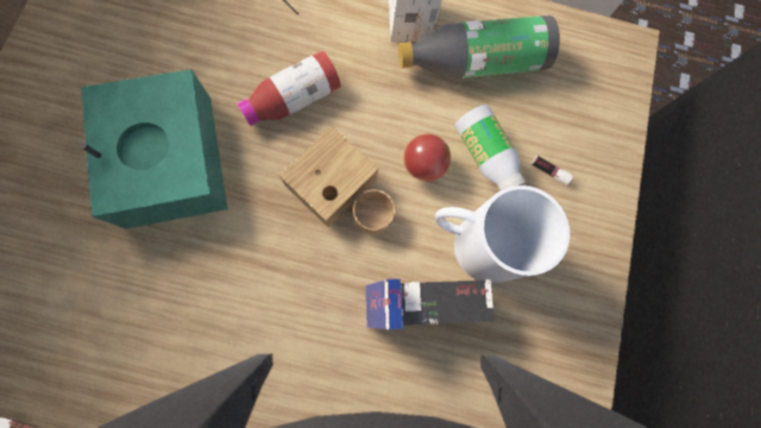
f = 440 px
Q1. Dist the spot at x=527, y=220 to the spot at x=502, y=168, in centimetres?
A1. around 7 cm

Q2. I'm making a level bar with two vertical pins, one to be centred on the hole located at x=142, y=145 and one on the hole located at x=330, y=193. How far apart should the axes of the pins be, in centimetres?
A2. around 20 cm

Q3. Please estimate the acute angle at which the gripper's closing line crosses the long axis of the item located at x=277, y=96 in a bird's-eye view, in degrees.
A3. around 32 deg

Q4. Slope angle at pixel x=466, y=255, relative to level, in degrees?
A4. around 90 deg

